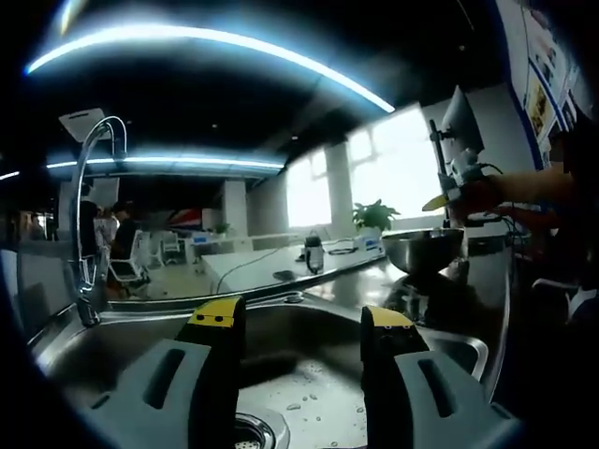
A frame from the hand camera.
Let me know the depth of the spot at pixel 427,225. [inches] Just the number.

83.2

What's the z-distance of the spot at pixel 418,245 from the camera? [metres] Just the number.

0.331

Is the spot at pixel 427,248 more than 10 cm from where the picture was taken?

Yes.

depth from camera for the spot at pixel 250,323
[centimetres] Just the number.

31.7

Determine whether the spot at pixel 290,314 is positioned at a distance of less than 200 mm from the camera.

No.

